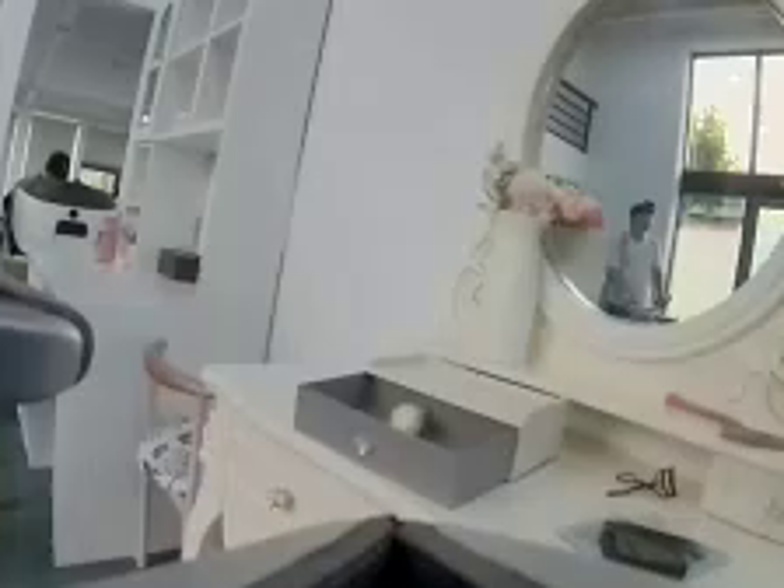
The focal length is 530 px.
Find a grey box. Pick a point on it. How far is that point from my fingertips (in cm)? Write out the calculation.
Where the fingertips would meet: pixel (378, 518), depth ≈ 10.7 cm
Grey box: pixel (460, 456), depth ≈ 47.4 cm
Forward = object depth - fingertip depth = 47.4 - 10.7 = 36.7 cm
Right of the fingertips ≈ 5.2 cm
Down from the fingertips ≈ 12.0 cm
Straight-line distance = √(forward² + right² + down²) = √(36.7² + 5.2² + 12.0²) = 39.0 cm
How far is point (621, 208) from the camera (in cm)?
80.8
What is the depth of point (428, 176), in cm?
109.4
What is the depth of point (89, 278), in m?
1.512
